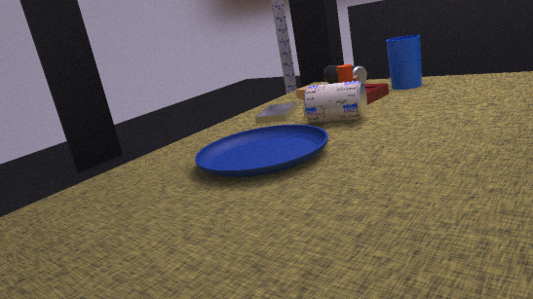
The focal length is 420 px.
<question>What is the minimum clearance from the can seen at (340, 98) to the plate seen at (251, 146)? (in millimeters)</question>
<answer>53 millimeters</answer>
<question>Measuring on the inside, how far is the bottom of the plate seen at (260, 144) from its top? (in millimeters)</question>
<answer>18 millimeters</answer>
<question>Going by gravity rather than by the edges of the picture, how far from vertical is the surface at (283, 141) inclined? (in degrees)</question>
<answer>89 deg</answer>
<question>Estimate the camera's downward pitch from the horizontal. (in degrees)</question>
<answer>18 deg</answer>
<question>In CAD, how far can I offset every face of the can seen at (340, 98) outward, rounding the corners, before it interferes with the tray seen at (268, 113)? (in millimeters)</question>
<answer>64 millimeters</answer>
